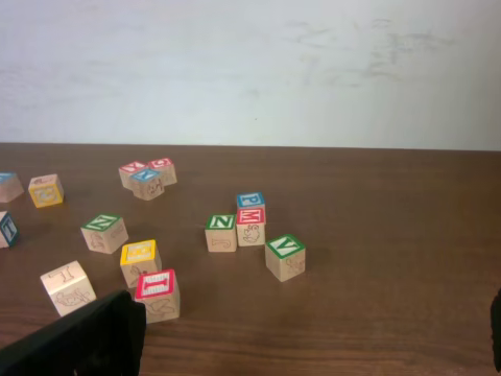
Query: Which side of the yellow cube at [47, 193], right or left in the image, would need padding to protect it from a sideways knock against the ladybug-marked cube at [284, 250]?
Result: Right.
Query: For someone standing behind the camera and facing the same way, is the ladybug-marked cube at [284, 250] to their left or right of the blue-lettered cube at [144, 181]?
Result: Right.
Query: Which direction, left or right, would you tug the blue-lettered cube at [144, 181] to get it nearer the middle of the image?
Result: Right.
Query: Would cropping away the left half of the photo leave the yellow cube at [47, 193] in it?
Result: No.
